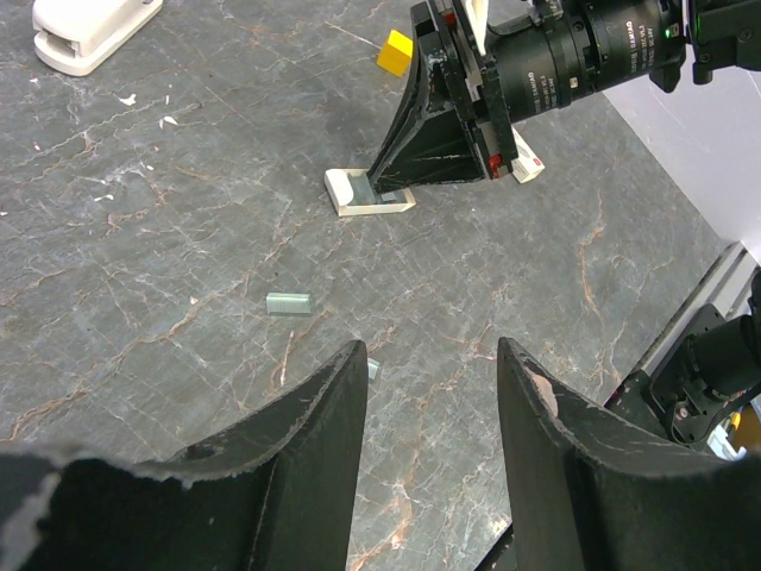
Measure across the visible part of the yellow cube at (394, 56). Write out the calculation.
True span ≈ 3.4 cm
Edge pixels: (387, 70), (406, 36)
Apparent span = √((406 - 387)² + (70 - 36)²) = 39 px
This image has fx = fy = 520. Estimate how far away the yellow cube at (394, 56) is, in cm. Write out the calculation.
Depth = focal length × true span / apparent span = 520 × 3.4 / 39 = 45.3 cm
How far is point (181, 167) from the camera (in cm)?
31.4
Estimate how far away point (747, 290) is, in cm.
65.4
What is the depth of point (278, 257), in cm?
32.0
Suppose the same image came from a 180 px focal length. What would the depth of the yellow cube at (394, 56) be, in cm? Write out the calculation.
Depth = focal length × true span / apparent span = 180 × 3.4 / 39 = 15.7 cm
